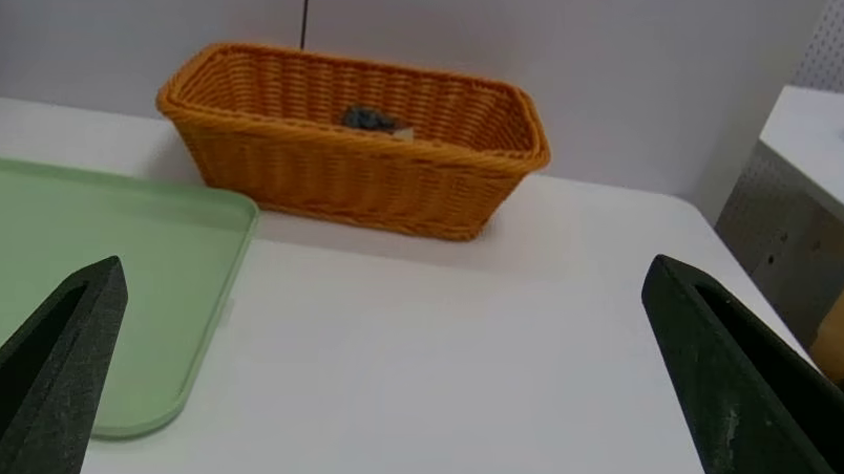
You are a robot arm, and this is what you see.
(1) What does the orange basket @ column 408, row 178 measure lengthwise, in centimetres?
Solution: I'd put the orange basket @ column 408, row 178 at 26.3 cm.
